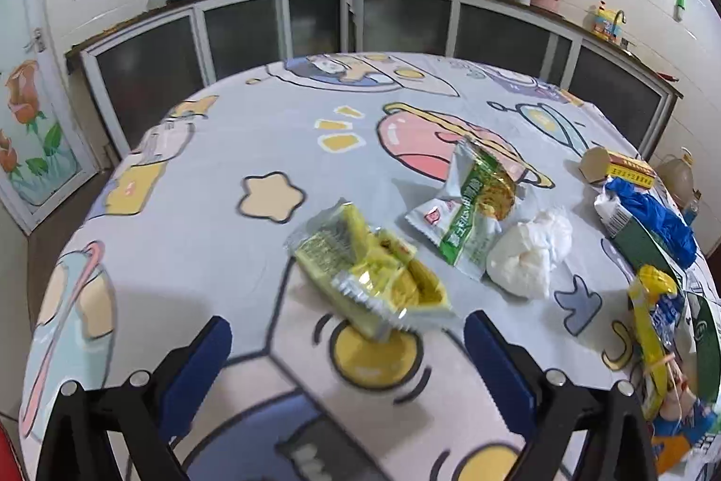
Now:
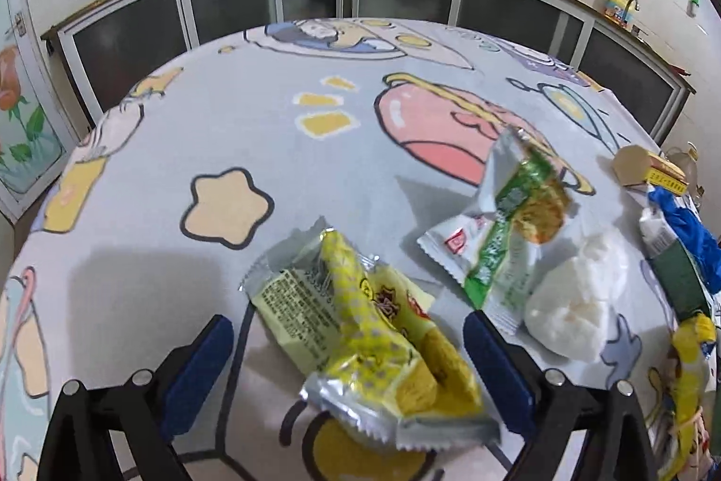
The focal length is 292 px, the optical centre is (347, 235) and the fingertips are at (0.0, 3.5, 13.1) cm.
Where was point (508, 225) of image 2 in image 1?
[472, 207]
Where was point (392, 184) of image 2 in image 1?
[389, 184]
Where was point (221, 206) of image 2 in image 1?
[266, 196]
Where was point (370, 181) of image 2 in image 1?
[373, 182]
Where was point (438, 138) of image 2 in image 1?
[424, 152]
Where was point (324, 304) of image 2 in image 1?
[344, 251]
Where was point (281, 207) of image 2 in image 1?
[311, 197]
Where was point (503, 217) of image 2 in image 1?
[468, 202]
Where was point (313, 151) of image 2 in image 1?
[331, 161]
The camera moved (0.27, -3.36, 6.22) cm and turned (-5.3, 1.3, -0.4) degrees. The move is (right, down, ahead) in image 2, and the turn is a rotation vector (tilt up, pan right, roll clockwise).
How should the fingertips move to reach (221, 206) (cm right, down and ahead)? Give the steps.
Same point in image 1: (266, 196)
Lens distortion: small
With the camera's turn undone = (266, 196) rotated by (5.3, -1.3, 0.4) degrees = (258, 167)
Shift in y = 167 - 206 = -39 px
Pixels from centre = 167 - 235 = -68 px
Depth = (focal length * move down - pixels from centre * move ahead) / shift = (292 * (-3.36) - (-68) * 6.22) / (-39) = (-981.12 - (-422.96)) / (-39) = -558.16 / (-39) = 14.3 cm
Right of the camera ≈ -6.7 cm
Down from the camera ≈ -1.6 cm
From the fingertips = (right, down, depth) - fingertips = (-6.7, -1.6, 14.3) - (0.0, 3.5, 13.1) = (-6.7, -5.1, 1.2) cm
Would closing now pinch that exact spot? no
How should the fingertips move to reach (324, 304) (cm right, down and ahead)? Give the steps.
Same point in image 1: (344, 251)
Lens distortion: small
With the camera's turn undone = (344, 251) rotated by (5.3, -1.3, 0.4) degrees = (337, 224)
Shift in y = 224 - 304 = -80 px
Pixels from centre = 224 - 235 = -11 px
Depth = (focal length * move down - pixels from centre * move ahead) / shift = (292 * (-3.36) - (-11) * 6.22) / (-80) = (-981.12 - (-68.42)) / (-80) = -912.7 / (-80) = 11.4 cm
Right of the camera = (x - centre x) * depth / focal length = (324 - 347) * 11.4 / 292 = -0.9 cm
Down from the camera = (y - centre y) * depth / focal length = (304 - 235) * 11.4 / 292 = 2.7 cm
From the fingertips = (right, down, depth) - fingertips = (-0.9, 2.7, 11.4) - (0.0, 3.5, 13.1) = (-0.9, -0.8, -1.7) cm
Would closing now pinch that exact spot? maybe
